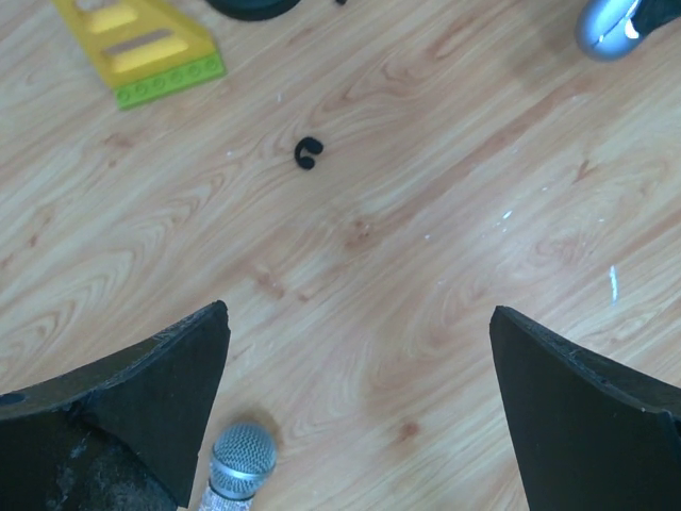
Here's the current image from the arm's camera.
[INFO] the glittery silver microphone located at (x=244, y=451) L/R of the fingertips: left
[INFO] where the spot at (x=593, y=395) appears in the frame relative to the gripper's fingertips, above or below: below
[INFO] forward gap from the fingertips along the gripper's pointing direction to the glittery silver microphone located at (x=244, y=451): 2.3cm
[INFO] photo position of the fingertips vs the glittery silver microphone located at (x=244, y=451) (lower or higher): higher
